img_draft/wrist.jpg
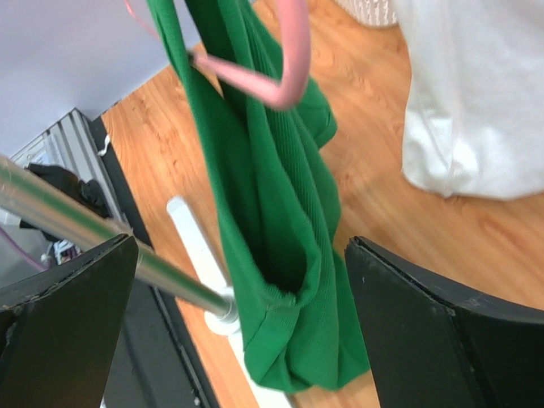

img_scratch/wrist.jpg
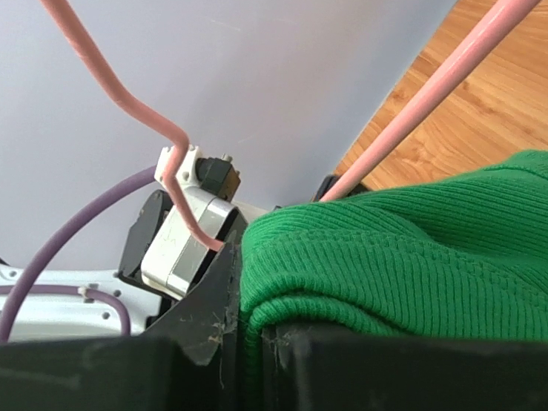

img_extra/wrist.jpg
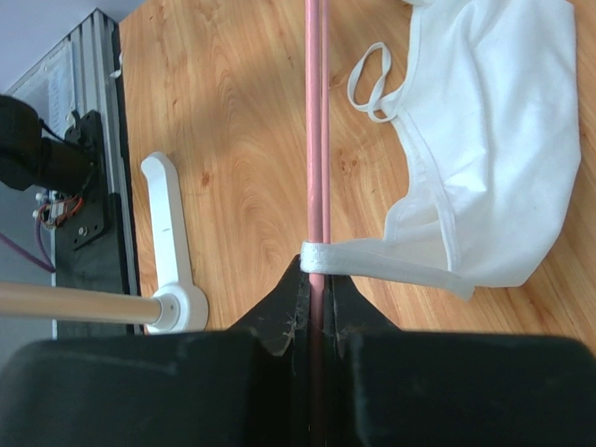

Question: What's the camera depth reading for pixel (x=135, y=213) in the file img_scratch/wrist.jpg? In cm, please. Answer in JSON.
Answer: {"estimate_cm": 74.0}

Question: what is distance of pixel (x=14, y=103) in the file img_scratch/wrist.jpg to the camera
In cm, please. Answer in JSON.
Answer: {"estimate_cm": 62.2}

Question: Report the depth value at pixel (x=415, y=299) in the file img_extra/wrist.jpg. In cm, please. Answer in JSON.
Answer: {"estimate_cm": 29.9}

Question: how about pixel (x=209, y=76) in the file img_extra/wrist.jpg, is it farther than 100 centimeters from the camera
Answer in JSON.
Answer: {"estimate": false}

